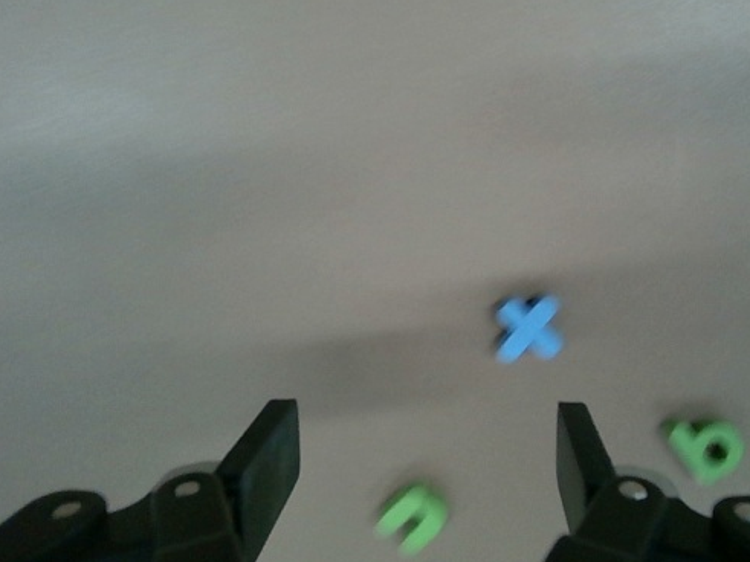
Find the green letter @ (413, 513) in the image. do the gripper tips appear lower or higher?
higher
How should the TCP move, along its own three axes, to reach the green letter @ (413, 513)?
11 millimeters left, 69 millimeters down, 81 millimeters forward
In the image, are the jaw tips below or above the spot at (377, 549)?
above
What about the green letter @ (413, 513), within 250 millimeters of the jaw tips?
yes
